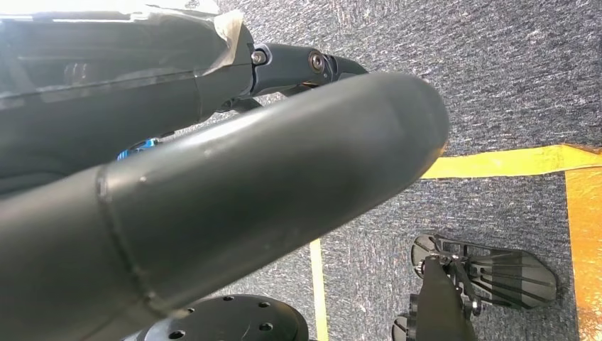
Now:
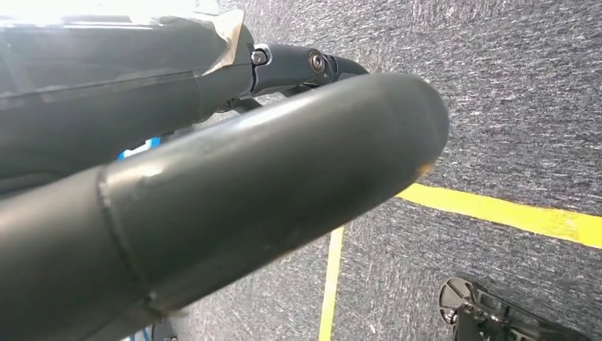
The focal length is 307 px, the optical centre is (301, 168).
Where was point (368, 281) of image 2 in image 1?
[349, 265]
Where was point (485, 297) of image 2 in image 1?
[447, 244]
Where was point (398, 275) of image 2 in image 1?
[374, 251]
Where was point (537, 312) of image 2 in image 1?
[488, 245]
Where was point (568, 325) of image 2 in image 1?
[512, 247]
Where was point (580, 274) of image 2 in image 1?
[511, 201]
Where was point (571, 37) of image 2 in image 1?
[459, 15]
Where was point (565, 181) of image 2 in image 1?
[482, 128]
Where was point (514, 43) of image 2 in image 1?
[420, 28]
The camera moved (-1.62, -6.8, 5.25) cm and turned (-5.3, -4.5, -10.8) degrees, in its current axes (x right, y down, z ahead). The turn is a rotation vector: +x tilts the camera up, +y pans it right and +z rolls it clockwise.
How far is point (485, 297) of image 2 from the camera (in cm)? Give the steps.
Match in image 1: (447, 244)
Lens distortion: small
Corrected for the turn = (447, 244) rotated by (5.3, 4.5, 10.8) degrees = (459, 245)
Shift in y = 245 - 297 = -52 px
Pixels from centre = 245 - 168 = 77 px
Depth = (focal length * move down - pixels from centre * move ahead) / shift = (307 * (-6.8) - 77 * 5.25) / (-52) = (-2087.6 - 404.25) / (-52) = -2491.85 / (-52) = 47.9 cm
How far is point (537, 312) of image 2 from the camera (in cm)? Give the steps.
Match in image 1: (488, 245)
Lens distortion: small
Corrected for the turn = (488, 245) rotated by (5.3, 4.5, 10.8) degrees = (502, 255)
Shift in y = 255 - 312 = -57 px
Pixels from centre = 255 - 168 = 87 px
Depth = (focal length * move down - pixels from centre * move ahead) / shift = (307 * (-6.8) - 87 * 5.25) / (-57) = (-2087.6 - 456.75) / (-57) = -2544.35 / (-57) = 44.6 cm
